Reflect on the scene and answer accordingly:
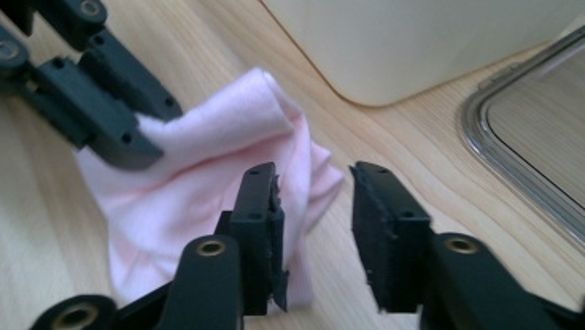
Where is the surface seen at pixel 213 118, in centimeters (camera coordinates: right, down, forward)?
(-2.1, -1.3, 9.3)

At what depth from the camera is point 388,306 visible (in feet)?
0.26

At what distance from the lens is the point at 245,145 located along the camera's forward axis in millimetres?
108

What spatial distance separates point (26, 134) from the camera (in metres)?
0.16

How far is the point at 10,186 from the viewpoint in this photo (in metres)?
0.15

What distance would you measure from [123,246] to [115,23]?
0.15 m

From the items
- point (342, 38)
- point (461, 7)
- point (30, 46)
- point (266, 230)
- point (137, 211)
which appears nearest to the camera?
point (266, 230)

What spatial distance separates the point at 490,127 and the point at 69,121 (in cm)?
19.2

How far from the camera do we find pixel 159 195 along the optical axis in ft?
0.39

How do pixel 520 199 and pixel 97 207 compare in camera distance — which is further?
pixel 520 199

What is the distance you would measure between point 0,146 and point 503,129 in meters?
0.25

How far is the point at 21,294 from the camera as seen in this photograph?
125 mm

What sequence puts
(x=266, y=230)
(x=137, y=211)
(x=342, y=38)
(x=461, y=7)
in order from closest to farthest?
1. (x=266, y=230)
2. (x=137, y=211)
3. (x=461, y=7)
4. (x=342, y=38)

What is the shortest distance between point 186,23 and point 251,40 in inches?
1.71

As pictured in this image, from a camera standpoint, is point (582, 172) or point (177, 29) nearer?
point (582, 172)

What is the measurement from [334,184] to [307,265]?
0.130 ft

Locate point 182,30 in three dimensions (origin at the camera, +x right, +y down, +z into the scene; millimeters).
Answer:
(-68, -83, 211)

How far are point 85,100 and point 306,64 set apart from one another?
0.14 m

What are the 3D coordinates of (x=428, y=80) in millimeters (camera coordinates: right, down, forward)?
(73, -46, 187)

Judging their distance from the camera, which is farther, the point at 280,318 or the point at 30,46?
the point at 30,46

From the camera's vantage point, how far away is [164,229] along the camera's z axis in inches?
4.61

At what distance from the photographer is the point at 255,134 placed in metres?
0.10

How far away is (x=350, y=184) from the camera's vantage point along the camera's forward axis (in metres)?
0.16
